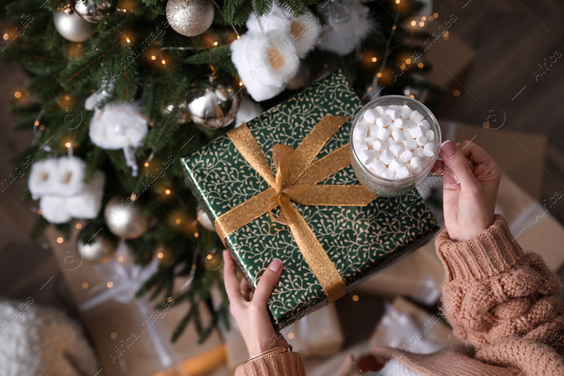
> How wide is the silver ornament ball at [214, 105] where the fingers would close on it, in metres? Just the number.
0.063
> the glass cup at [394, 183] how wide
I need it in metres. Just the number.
0.100
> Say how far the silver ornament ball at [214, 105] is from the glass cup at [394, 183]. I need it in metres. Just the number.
0.238
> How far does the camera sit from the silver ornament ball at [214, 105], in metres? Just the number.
0.584
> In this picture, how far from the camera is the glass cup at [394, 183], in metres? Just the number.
0.495
